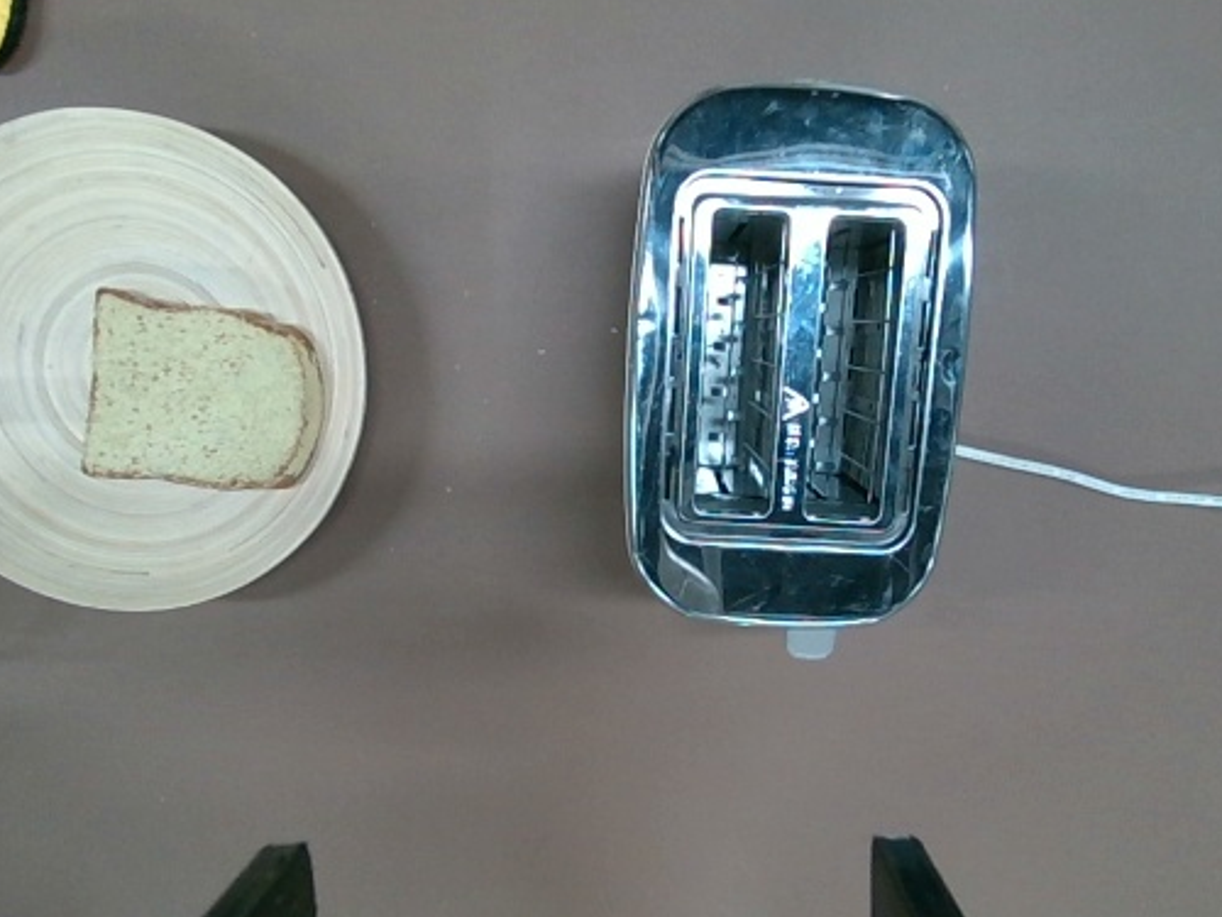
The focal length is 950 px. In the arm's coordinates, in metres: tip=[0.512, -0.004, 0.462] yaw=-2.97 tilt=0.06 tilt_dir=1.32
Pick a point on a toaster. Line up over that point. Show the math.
Toaster: pixel (800, 314)
Going straight down, the gripper lands at: (642, 531)
Offset right in the image ~ 0.073 m
Offset up in the image ~ 0.101 m
Image right, in the arm's axes = (cos(yaw), sin(yaw)) = (cos(-2.97), sin(-2.97)) = (-0.985, -0.171)
Image up, in the arm's axes = (-sin(yaw), cos(yaw)) = (0.171, -0.985)
Move = offset right * image right + offset up * image up = 0.073 * (-0.985, -0.171) + 0.101 * (0.171, -0.985) = (-0.055, -0.112) m
Goal = tip + move = (0.512, -0.004) + (-0.055, -0.112) = (0.457, -0.116) m
Distance to move = sqrt((-0.055)**2 + (-0.112)**2) = 0.125 m
Lined up already (within 0.02 m)? 0.125 >= 0.02, so no
